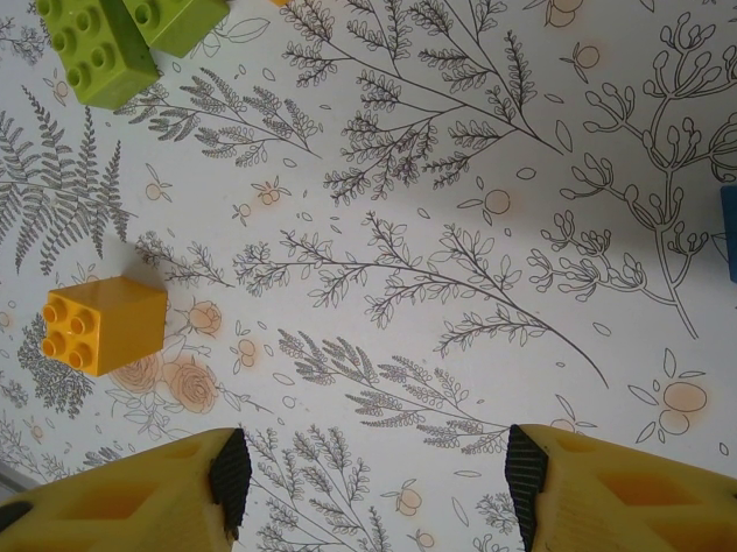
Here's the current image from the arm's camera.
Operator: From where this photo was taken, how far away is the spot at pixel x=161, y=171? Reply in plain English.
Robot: The camera is 21.5 cm from the spot at pixel x=161, y=171.
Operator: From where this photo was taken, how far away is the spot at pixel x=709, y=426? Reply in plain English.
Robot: About 15.5 cm from the camera.
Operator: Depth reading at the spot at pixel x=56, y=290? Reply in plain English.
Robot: Approximately 20.1 cm.
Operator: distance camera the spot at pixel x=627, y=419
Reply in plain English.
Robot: About 16.3 cm.
